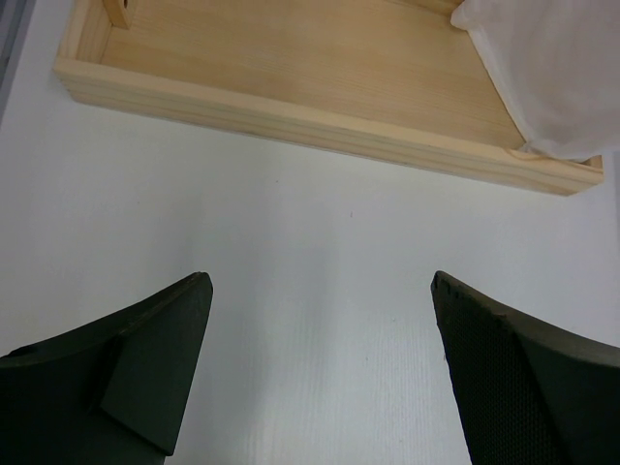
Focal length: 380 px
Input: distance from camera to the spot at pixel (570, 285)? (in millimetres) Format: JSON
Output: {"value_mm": 434}
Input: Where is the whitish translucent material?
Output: It is at the top right, partly in the shallow wooden tray and draped over its edge.
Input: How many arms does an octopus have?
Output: An octopus has eight arms.
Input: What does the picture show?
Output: Two dark gripper fingers point over a plain white surface toward a shallow light-wood tray with a whitish, translucent material at its right end.
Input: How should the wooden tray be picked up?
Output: Grip it firmly by its raised rim and keep it level so nothing inside slides out.
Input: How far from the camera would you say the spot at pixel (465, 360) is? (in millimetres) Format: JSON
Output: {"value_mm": 114}
